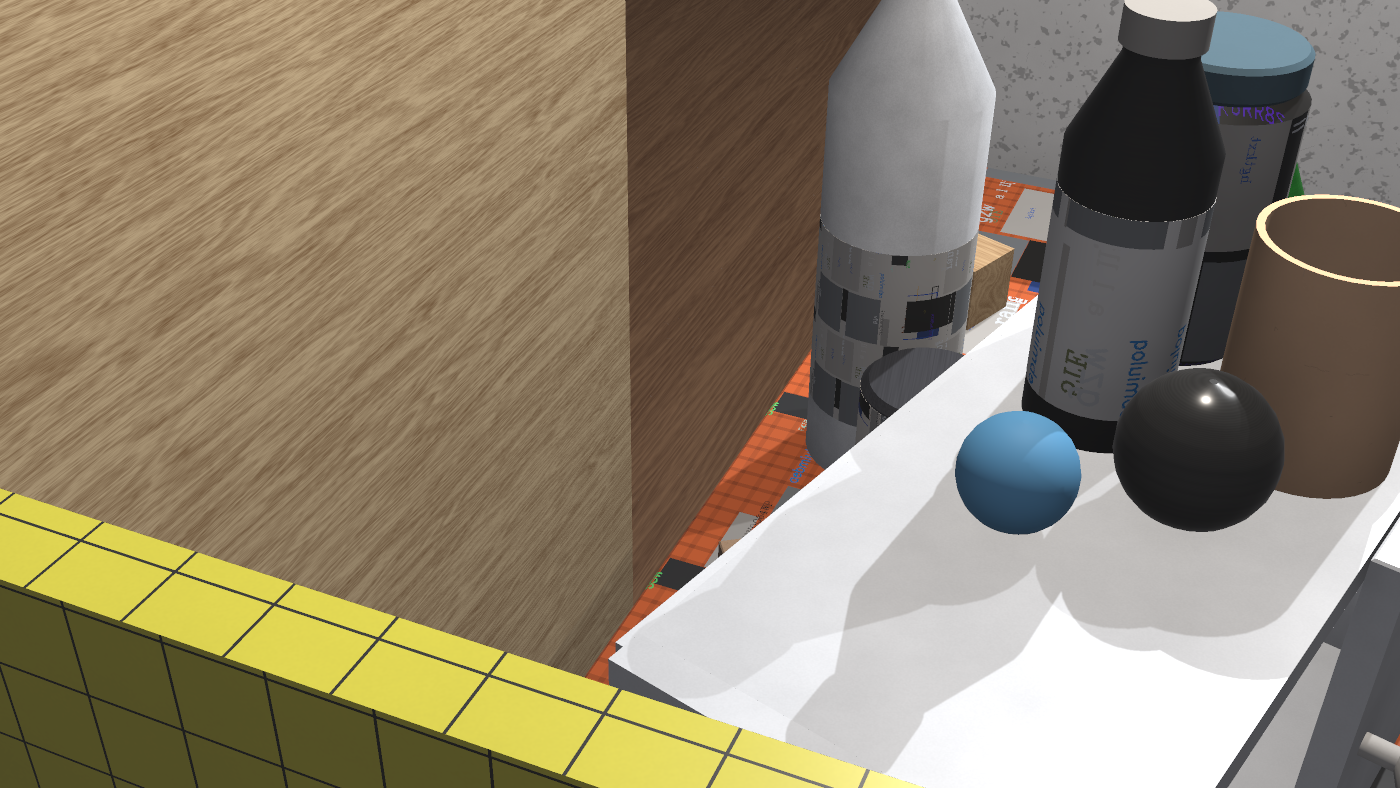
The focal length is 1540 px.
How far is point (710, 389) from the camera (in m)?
2.530
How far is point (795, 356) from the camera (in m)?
2.617
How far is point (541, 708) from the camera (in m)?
0.246
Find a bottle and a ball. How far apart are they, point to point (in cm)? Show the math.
Bottle: at (1127, 225), depth: about 52.8 cm
Ball: at (1198, 450), depth: about 50.7 cm
Gap across the image: about 7.8 cm
Depth gap = 52.8 - 50.7 = 2.1 cm
Straight-line distance = sqrt(gap across the image^2 + depth gap^2) = sqrt(7.8^2 + 2.1^2) = 8.1 cm
